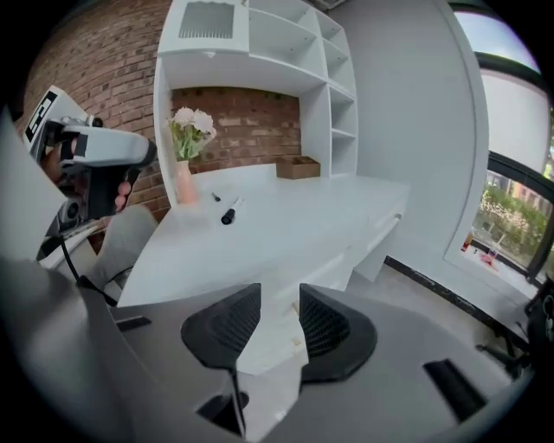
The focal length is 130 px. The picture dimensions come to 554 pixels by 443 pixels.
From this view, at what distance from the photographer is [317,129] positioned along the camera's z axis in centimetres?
62.9

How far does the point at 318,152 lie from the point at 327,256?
2.182 feet

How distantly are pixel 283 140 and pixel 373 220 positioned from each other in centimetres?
76.6

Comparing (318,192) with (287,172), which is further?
(287,172)

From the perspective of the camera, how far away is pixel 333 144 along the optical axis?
2.725ft

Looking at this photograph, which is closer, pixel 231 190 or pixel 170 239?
pixel 170 239

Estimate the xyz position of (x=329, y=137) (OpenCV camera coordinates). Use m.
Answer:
(0.262, -0.427, 0.585)

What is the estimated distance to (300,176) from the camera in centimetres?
65.1

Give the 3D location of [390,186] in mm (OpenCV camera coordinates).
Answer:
(531, -158, 498)

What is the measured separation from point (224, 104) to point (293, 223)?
2.519ft

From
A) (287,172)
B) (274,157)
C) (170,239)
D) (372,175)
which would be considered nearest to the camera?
(170,239)

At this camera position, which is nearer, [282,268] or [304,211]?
[282,268]

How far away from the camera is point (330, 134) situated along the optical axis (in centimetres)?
57.7

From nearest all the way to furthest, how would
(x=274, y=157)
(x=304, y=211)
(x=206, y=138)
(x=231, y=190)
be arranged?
(x=304, y=211)
(x=206, y=138)
(x=231, y=190)
(x=274, y=157)

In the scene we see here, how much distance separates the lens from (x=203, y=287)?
106mm

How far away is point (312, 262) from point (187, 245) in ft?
0.60

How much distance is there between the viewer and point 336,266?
9.29 inches

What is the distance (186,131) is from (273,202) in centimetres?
32.8

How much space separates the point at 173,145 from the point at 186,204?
19.1 cm

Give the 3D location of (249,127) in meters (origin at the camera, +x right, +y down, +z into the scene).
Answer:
(-0.165, -0.532, 0.655)

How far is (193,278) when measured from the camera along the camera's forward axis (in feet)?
0.38

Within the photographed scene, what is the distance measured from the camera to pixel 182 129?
0.913 ft

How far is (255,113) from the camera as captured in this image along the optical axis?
638 mm
